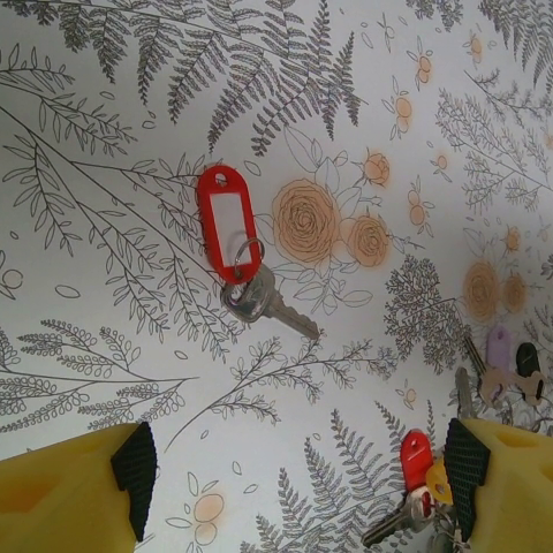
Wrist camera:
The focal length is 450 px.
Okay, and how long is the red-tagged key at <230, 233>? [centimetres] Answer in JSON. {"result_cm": 5}
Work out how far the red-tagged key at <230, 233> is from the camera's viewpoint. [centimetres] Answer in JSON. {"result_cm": 18}
